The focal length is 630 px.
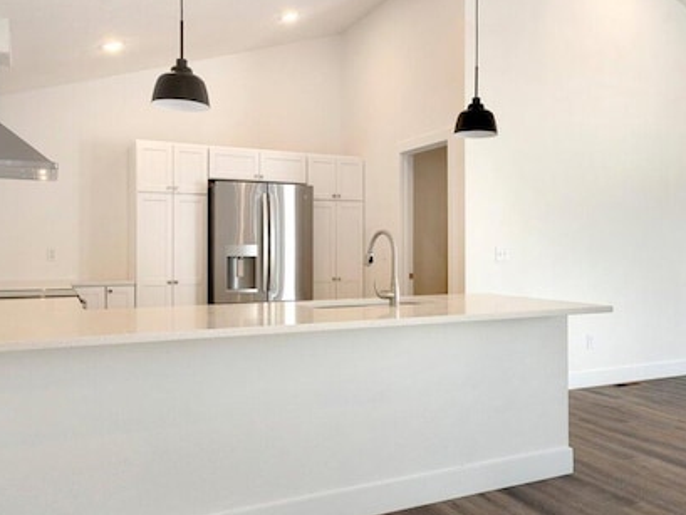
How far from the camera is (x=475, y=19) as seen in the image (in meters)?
4.73

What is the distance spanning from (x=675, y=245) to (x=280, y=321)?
4507 millimetres

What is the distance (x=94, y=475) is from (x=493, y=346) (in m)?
1.83

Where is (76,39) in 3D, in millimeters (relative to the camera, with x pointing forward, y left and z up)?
(4631, 1865, 1538)

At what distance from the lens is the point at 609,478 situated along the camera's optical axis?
3.15 meters

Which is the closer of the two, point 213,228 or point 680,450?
point 680,450

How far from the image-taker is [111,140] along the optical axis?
20.2 ft

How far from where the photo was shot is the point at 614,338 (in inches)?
210

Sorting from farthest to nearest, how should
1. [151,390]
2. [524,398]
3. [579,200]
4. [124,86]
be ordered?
[124,86] > [579,200] > [524,398] > [151,390]

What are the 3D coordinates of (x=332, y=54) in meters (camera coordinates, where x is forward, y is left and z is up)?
(7.00, 0.10, 2.23)

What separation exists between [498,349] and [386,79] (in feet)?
11.7

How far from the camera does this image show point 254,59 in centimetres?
671

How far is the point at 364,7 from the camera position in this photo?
19.8 ft

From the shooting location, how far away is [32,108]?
5.91 m

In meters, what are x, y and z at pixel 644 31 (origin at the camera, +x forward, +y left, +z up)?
(5.45, -2.70, 2.02)

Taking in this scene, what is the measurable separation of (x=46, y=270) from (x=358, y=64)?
3.59 metres

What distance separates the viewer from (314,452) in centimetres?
275

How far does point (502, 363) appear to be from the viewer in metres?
3.13

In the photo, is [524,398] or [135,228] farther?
[135,228]

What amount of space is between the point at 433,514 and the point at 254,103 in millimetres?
4935

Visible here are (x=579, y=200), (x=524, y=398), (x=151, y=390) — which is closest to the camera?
(x=151, y=390)

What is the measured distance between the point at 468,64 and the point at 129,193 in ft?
11.1
